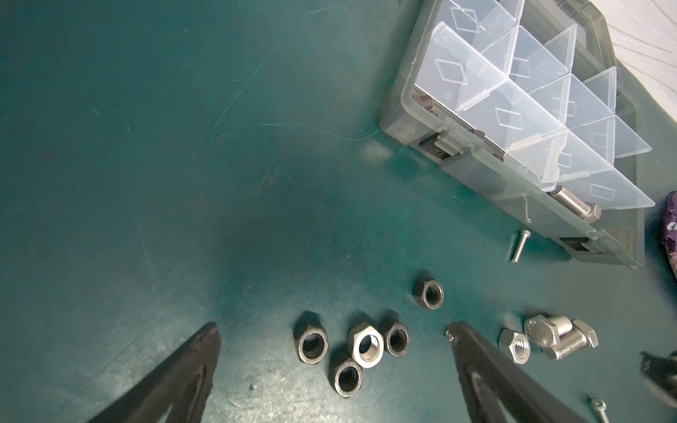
What left-right shift would put the TCP in line with the containers near (531, 106)?
Right by 171 mm.

How far back from the lens is the containers near (531, 106)?
203 mm.

